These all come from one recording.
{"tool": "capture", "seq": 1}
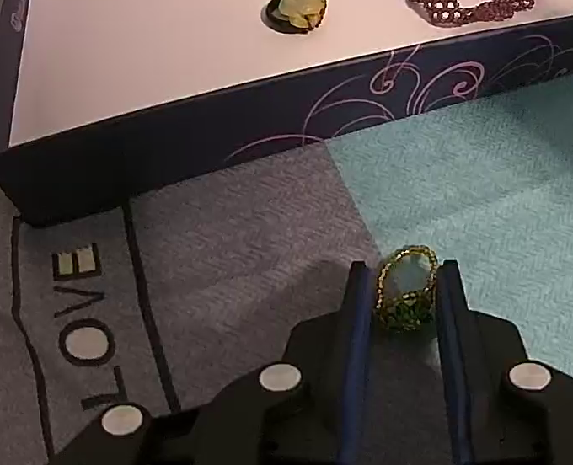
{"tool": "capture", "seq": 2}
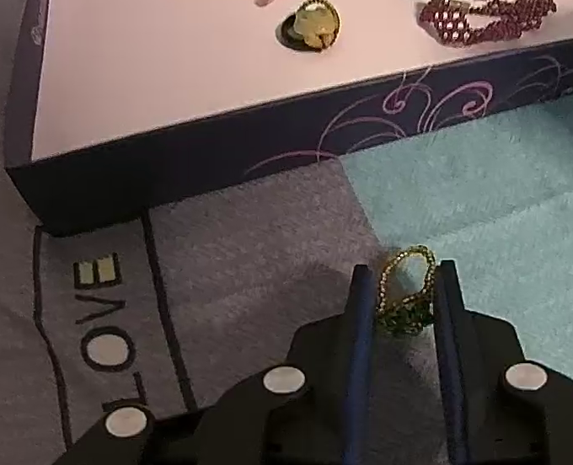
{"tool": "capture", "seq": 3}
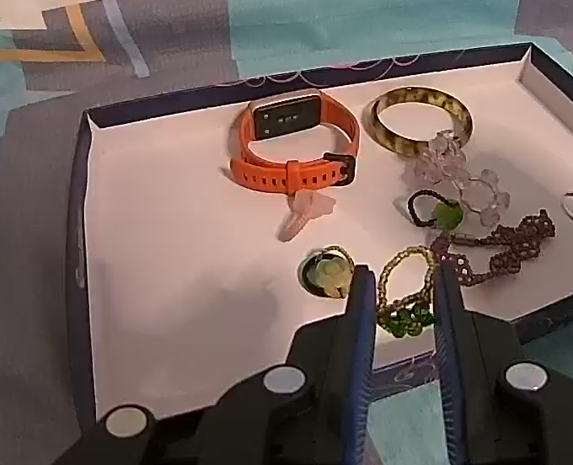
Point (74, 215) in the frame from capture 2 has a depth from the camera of 5.8 inches.
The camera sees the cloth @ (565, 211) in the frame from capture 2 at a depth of 5.8 inches.
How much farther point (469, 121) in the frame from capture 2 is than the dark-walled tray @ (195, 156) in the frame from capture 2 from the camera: 1.0 inches.
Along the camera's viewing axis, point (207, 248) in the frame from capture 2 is 5.9 inches out.
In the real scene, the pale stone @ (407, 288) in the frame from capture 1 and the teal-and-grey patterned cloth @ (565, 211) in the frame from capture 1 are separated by 2.2 inches, point to point.
